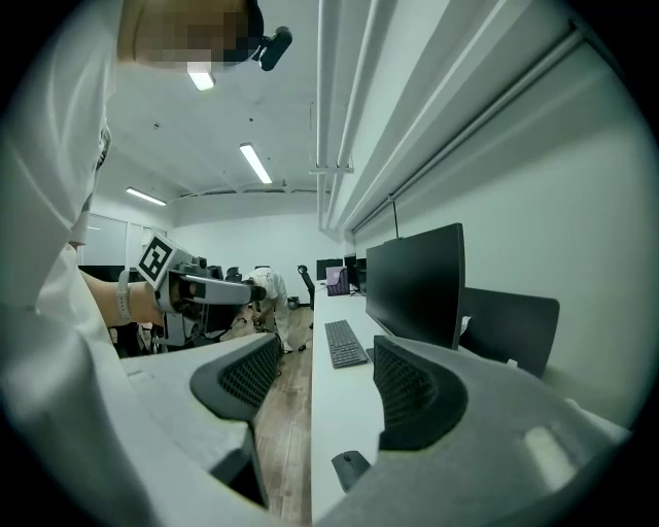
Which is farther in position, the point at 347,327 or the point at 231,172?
the point at 231,172

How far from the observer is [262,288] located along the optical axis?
0.256 meters

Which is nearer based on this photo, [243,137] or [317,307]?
[317,307]

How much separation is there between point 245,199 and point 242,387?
4791mm

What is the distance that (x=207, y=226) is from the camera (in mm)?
3695

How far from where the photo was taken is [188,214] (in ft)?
11.966

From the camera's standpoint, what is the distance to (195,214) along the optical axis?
12.057 ft

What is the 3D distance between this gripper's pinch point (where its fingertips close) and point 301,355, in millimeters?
2046

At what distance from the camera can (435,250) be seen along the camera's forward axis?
0.979 ft

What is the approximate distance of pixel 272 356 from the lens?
0.272ft

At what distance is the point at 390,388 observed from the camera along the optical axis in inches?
2.71

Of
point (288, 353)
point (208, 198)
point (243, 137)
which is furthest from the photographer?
point (208, 198)

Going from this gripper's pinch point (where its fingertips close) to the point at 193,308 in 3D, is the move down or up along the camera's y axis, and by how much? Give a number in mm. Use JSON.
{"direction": "down", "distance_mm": 22}

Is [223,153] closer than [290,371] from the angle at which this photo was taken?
No

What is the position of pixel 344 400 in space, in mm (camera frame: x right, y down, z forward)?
(50, 390, 347)

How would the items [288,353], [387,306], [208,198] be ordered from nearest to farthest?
[387,306] → [288,353] → [208,198]

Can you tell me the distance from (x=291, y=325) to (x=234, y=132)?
3614 millimetres

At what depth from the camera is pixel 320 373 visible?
48.2 centimetres

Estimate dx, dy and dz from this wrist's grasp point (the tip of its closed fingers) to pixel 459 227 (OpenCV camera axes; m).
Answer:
(0.250, -0.113, 0.126)

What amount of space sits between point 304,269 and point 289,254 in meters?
1.321

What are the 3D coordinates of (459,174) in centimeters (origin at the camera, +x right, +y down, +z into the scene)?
(75.8, -49.1, 66.3)

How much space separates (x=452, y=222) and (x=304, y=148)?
9.371ft

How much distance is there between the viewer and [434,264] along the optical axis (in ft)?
0.989

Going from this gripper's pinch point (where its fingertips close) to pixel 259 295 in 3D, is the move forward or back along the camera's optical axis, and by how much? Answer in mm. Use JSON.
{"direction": "forward", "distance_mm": 143}

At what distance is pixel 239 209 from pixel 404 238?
4.520 m

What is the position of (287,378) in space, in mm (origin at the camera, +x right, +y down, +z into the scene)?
(-392, 1195, 1343)

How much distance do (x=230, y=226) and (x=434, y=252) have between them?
4573 mm
